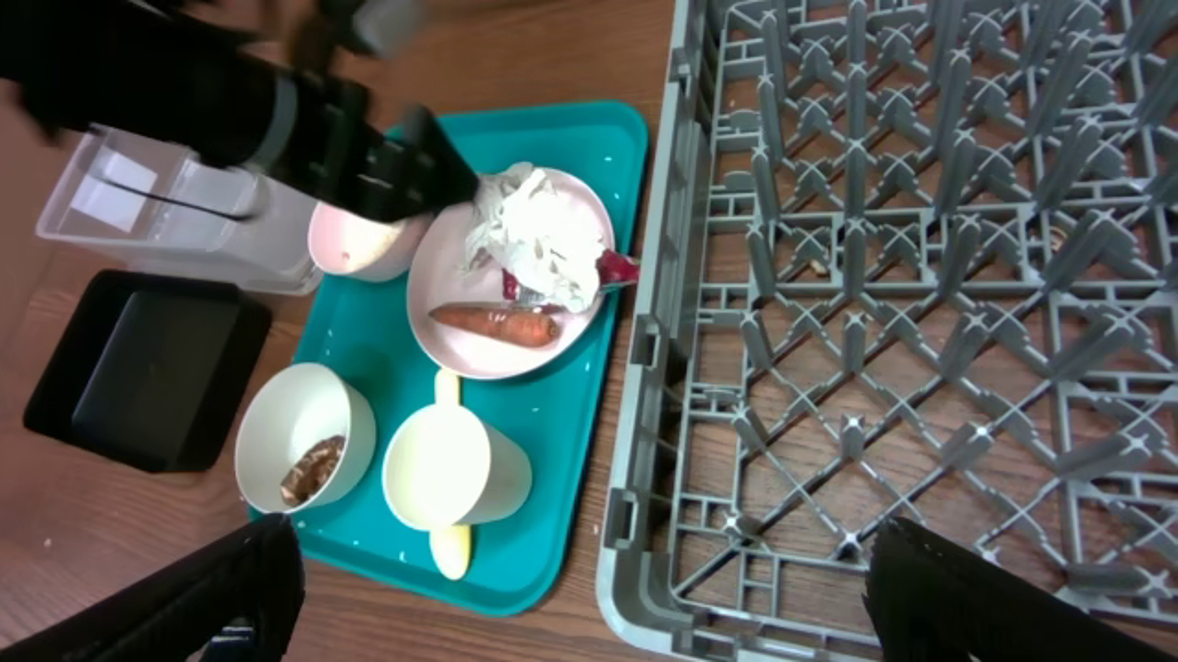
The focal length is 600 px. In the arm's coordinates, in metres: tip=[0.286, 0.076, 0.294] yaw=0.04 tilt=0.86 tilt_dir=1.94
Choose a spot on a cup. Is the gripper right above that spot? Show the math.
Cup: pixel (455, 477)
Spot straight below the gripper: (757, 558)
Gap right in the image ≈ -0.173 m
Gap up in the image ≈ 0.047 m
Image right, in the arm's axes = (cos(yaw), sin(yaw)) = (cos(0.04), sin(0.04)) = (0.999, 0.040)
Image up, in the arm's axes = (-sin(yaw), cos(yaw)) = (-0.040, 0.999)
Move = gap right × image right + gap up × image up = -0.173 × (0.999, 0.040) + 0.047 × (-0.040, 0.999) = (-0.175, 0.040) m
Goal = tip + move = (0.286, 0.076) + (-0.175, 0.040) = (0.111, 0.116) m
Distance to move = √((-0.175)² + 0.040²) = 0.180 m
Lined up (within 0.02 m)? 0.180 ≥ 0.02, so no
